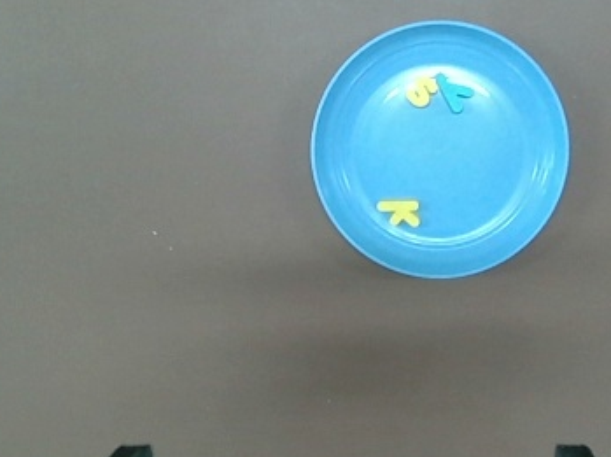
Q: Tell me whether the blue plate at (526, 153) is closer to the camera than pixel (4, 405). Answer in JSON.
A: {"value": true}
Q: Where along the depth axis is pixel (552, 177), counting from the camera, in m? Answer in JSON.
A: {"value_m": 0.504}
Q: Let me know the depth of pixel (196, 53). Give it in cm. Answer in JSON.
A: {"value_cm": 54.6}
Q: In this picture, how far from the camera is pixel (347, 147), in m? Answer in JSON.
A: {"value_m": 0.532}
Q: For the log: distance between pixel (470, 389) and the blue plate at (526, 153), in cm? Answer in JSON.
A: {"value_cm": 20.3}
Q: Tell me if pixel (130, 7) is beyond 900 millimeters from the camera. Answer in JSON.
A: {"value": false}
